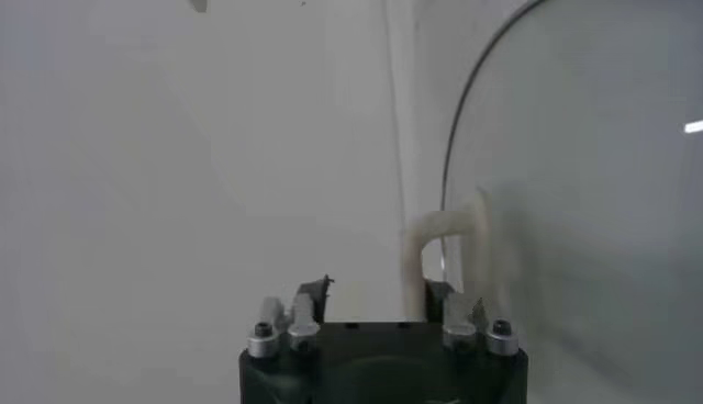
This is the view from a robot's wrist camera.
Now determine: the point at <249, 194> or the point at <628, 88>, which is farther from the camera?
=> the point at <249, 194>
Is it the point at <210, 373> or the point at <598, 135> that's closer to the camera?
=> the point at <598, 135>
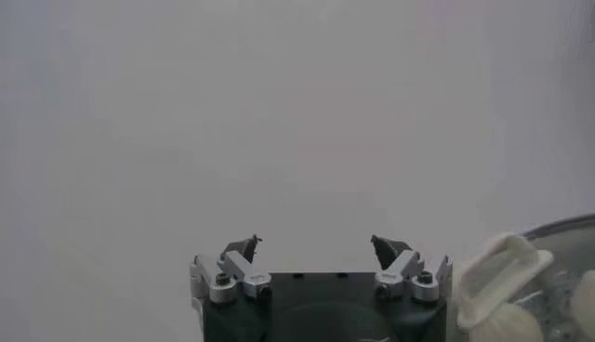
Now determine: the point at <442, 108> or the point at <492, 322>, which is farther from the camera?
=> the point at <442, 108>
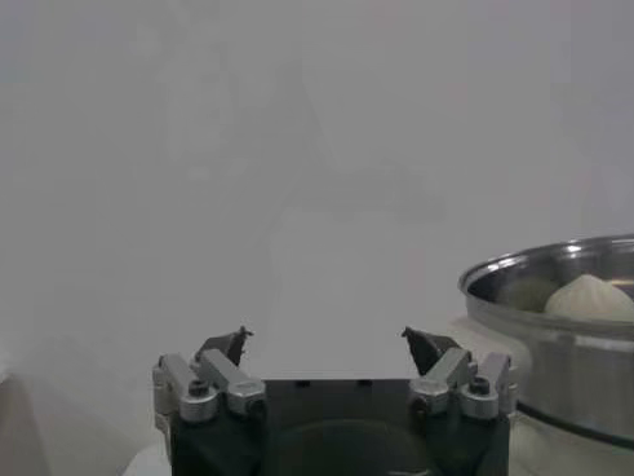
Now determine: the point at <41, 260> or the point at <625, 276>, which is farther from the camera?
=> the point at <41, 260>
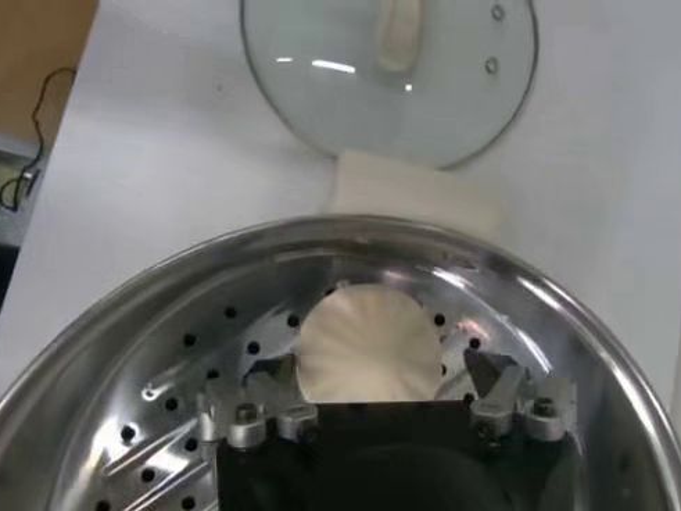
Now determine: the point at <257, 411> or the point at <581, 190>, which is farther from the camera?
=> the point at <581, 190>
